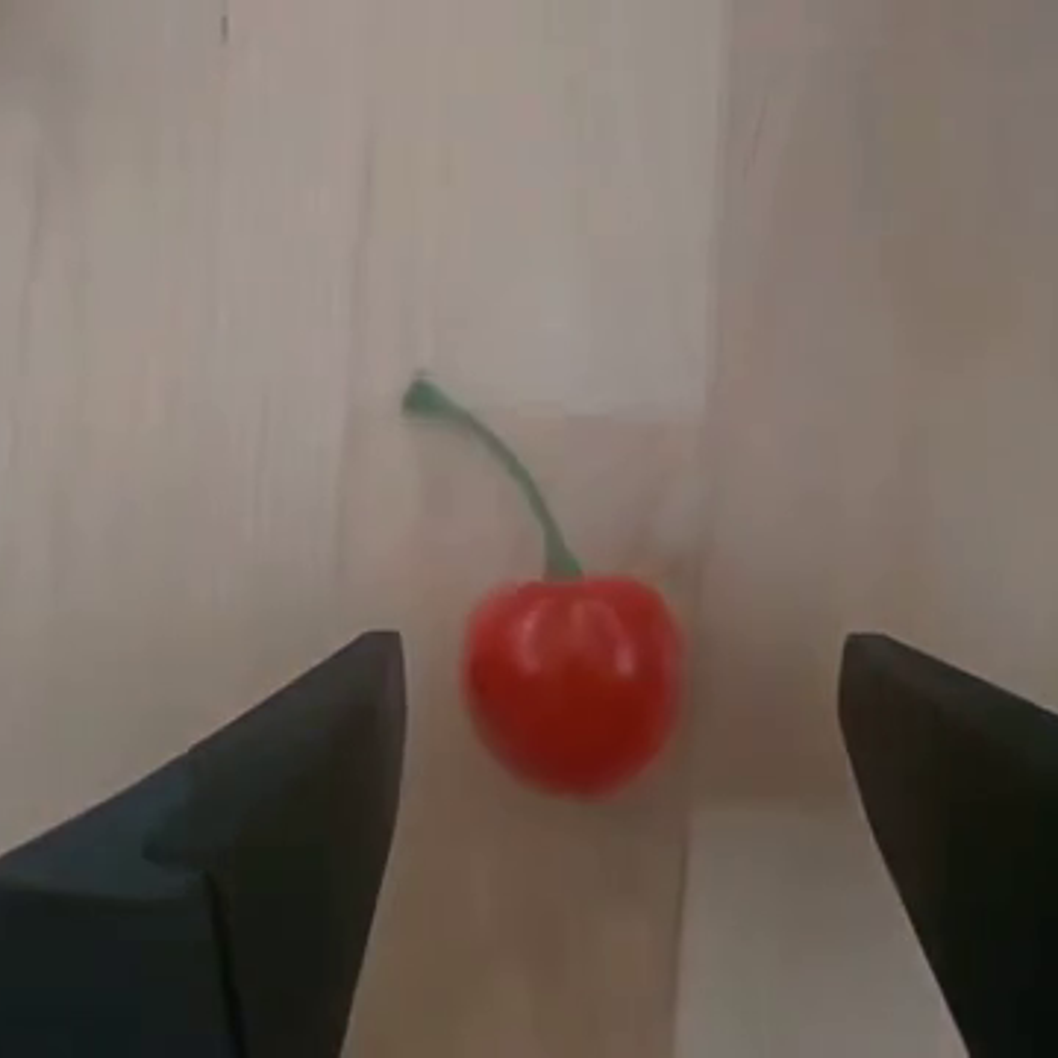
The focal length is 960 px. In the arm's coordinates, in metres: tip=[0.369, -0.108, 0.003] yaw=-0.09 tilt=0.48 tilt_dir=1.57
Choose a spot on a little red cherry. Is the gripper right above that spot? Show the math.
Little red cherry: pixel (577, 683)
Spot straight below the gripper: (607, 687)
Gap right in the image ≈ -0.003 m
Gap up in the image ≈ 0.001 m
Image right, in the arm's axes = (cos(yaw), sin(yaw)) = (cos(-0.09), sin(-0.09)) = (0.996, -0.090)
Image up, in the arm's axes = (-sin(yaw), cos(yaw)) = (0.090, 0.996)
Move = gap right × image right + gap up × image up = -0.003 × (0.996, -0.090) + 0.001 × (0.090, 0.996) = (-0.003, 0.001) m
New position = tip + move = (0.369, -0.108) + (-0.003, 0.001) = (0.366, -0.107) m
Length of the move = √((-0.003)² + 0.001²) = 0.003 m
Lined up (within 0.02 m)? 0.003 < 0.02, so yes
